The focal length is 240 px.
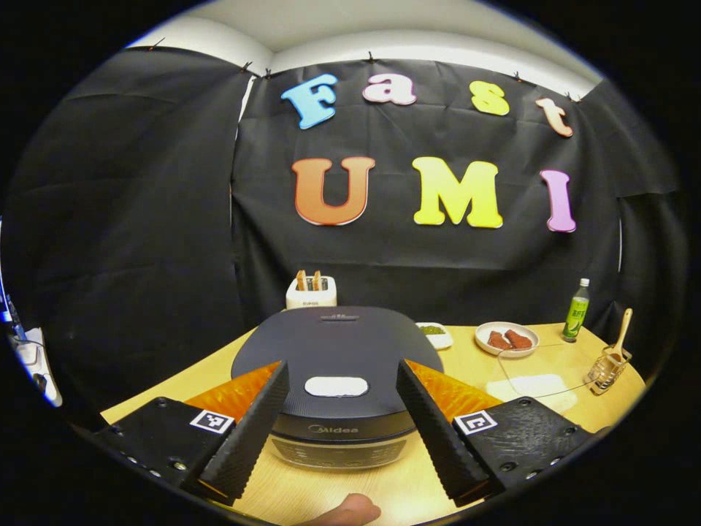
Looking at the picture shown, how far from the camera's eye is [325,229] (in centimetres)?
85.9

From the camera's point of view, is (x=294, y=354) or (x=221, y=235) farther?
(x=221, y=235)

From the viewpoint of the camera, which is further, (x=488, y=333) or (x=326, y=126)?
(x=326, y=126)

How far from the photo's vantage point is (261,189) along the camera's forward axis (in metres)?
0.860

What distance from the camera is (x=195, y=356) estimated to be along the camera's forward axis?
2.405ft

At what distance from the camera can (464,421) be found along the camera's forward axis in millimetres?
62

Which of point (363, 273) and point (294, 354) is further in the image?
point (363, 273)

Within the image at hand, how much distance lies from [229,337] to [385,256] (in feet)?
2.511

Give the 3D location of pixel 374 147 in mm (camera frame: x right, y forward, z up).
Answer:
(96, 819, 519)

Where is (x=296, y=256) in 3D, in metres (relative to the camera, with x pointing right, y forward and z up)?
(-0.204, 0.869, 0.030)

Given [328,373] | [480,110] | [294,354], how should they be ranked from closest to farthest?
[328,373]
[294,354]
[480,110]

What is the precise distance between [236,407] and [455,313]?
89.1 cm

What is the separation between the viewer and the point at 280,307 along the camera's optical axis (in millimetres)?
928

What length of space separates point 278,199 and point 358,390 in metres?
0.856

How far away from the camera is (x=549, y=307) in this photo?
0.732 meters

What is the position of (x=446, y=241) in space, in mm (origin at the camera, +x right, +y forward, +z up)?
(356, 810, 91)

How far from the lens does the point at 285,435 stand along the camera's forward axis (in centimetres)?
15.4

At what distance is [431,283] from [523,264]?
1.336 feet

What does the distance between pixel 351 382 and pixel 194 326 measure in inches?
33.55

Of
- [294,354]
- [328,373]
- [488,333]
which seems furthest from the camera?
[488,333]

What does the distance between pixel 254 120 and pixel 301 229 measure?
2.226ft

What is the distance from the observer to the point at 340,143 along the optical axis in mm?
838

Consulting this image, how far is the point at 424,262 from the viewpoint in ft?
2.712
